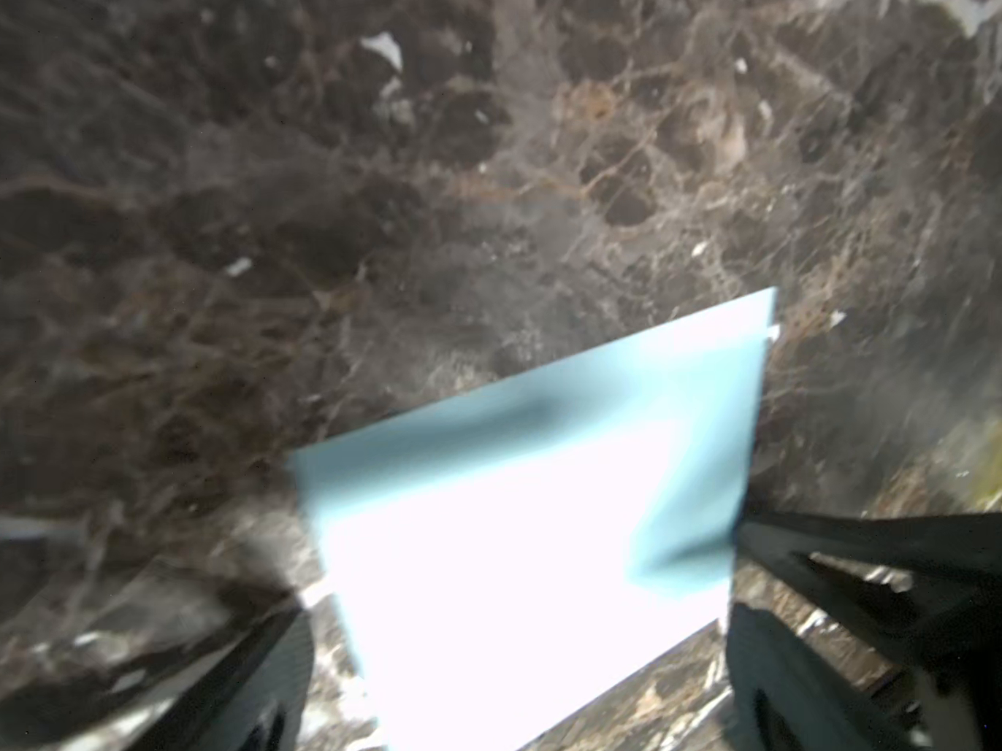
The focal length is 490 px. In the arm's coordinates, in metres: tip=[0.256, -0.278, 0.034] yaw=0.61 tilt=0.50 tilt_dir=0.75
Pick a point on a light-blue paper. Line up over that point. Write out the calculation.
Light-blue paper: pixel (521, 520)
Where the gripper would land: (473, 557)
Error right in the picture: about 0.012 m
Error up in the picture: about 0.005 m
Picture right, in the arm's axes = (cos(yaw), sin(yaw)) = (cos(0.61), sin(0.61)) = (0.820, 0.573)
Picture up, in the arm's axes = (-sin(yaw), cos(yaw)) = (-0.573, 0.820)
Move = error right * picture right + error up * picture up = 0.012 * (0.820, 0.573) + 0.005 * (-0.573, 0.820) = (0.007, 0.011) m
Target = tip + move = (0.256, -0.278) + (0.007, 0.011) = (0.263, -0.267) m
Distance to move = sqrt(0.007^2 + 0.011^2) = 0.013 m
Lined up before the move (within 0.02 m)? 0.013 < 0.02, so yes
